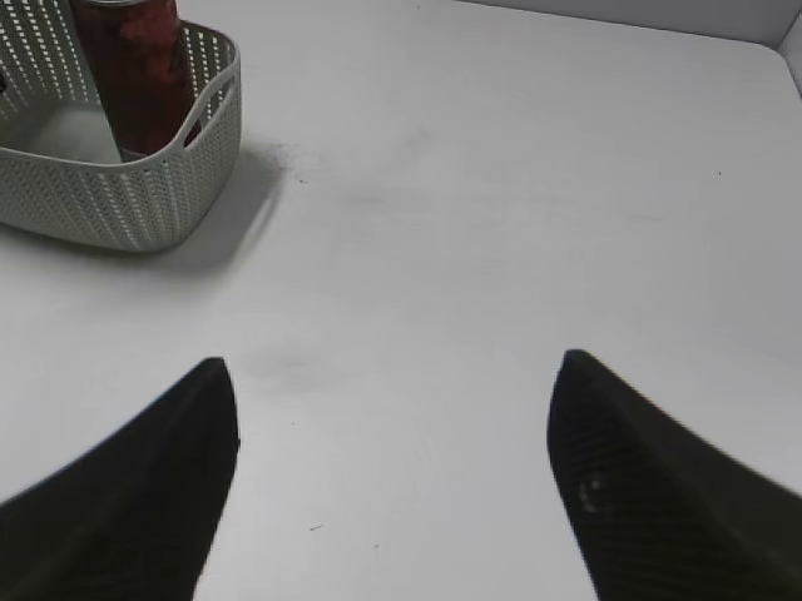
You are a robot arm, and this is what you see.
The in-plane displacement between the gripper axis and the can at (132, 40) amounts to fourteen centimetres left and five centimetres up.
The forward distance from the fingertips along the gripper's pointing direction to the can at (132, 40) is twenty-seven centimetres.
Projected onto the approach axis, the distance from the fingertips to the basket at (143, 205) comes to twenty-four centimetres.
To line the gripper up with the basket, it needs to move fourteen centimetres left.
